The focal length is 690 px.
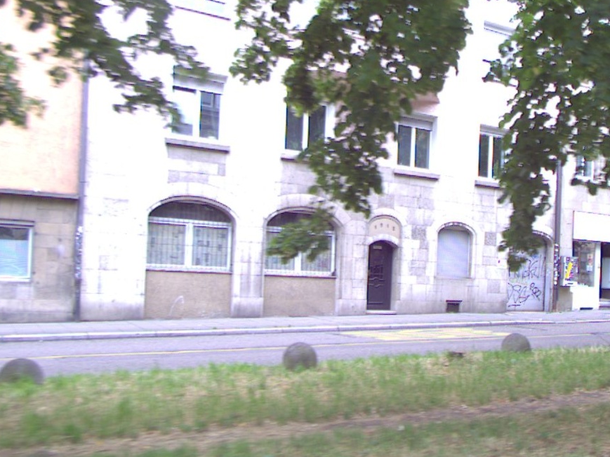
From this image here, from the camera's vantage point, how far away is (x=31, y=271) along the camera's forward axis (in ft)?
55.4

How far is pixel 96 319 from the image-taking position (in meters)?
16.4

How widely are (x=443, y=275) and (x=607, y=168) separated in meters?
15.7

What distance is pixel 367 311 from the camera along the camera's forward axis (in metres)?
20.1

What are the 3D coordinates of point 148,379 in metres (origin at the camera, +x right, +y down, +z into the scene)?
(-1.68, 1.58, 7.61)

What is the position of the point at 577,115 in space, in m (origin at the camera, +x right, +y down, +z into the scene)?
(2.44, -0.98, 6.05)

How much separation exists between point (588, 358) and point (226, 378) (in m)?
4.95

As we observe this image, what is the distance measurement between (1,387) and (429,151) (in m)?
16.9

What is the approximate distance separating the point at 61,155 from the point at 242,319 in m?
5.72

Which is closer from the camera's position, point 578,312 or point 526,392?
point 526,392

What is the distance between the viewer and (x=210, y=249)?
19178 mm

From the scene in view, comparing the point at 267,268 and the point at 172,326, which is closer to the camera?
the point at 172,326

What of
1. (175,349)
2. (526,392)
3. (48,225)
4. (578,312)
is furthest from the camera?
(578,312)

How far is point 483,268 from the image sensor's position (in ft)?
74.8

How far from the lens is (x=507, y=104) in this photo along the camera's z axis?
7.47 metres

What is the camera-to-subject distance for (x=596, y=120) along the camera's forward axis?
18.0 feet

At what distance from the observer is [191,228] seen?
19.0 meters

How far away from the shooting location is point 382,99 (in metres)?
7.10

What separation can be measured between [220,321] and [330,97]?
30.8 feet

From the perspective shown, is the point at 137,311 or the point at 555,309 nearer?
the point at 137,311

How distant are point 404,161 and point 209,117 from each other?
27.8 feet

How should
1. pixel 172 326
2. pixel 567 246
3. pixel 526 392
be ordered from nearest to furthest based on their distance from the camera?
pixel 526 392
pixel 172 326
pixel 567 246

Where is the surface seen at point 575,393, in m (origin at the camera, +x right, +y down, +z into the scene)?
(3.03, 1.78, 7.42)
